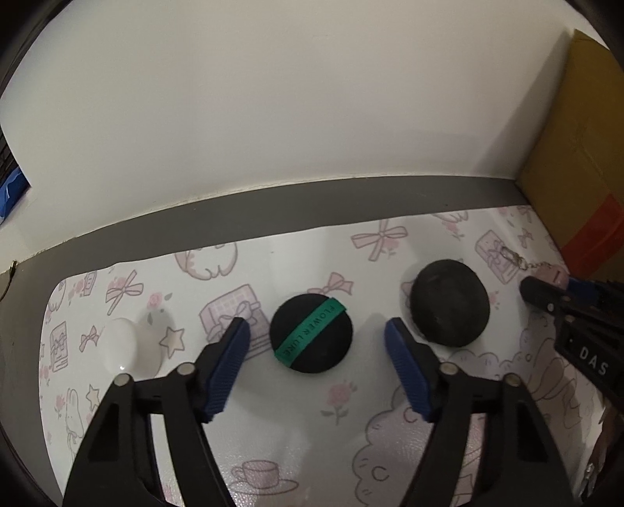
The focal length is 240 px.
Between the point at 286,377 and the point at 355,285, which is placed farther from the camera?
the point at 355,285

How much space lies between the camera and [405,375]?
0.274 feet

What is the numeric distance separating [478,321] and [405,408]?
0.204 ft

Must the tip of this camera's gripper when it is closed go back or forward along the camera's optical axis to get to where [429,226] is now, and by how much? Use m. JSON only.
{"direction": "forward", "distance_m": 0.029}

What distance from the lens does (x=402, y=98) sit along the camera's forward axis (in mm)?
129

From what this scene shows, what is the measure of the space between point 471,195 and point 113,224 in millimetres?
334

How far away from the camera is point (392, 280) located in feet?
0.45

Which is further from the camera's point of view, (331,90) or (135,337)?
(331,90)

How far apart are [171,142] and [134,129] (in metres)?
0.03

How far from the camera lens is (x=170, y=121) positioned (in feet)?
0.37

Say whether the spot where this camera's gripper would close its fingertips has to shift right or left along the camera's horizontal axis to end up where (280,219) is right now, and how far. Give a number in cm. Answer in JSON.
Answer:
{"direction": "left", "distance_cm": 2.5}

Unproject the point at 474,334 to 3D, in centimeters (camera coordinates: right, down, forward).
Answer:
(8.7, 4.3, 10.7)

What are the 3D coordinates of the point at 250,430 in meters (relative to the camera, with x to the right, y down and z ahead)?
(-0.033, 0.084, 0.091)

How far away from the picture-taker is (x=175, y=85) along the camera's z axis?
9.4 centimetres

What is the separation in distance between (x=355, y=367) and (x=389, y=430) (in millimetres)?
39

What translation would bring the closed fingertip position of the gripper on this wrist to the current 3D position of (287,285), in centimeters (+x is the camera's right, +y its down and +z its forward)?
(-1.7, -1.9, 0.4)

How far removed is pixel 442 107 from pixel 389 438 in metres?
0.21

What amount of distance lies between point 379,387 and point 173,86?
20.2 centimetres

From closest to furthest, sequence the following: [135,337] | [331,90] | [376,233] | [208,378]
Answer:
[208,378]
[135,337]
[331,90]
[376,233]

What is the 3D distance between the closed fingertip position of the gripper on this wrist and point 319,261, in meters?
0.04

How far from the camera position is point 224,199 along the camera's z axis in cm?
17.2

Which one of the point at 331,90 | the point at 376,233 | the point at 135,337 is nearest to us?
the point at 135,337

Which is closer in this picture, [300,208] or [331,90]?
[331,90]

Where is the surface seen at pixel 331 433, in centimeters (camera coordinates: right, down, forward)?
(0.6, 8.4, 9.2)

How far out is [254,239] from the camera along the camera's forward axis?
0.498ft

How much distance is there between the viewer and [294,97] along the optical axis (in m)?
0.12

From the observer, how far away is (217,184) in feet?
0.55
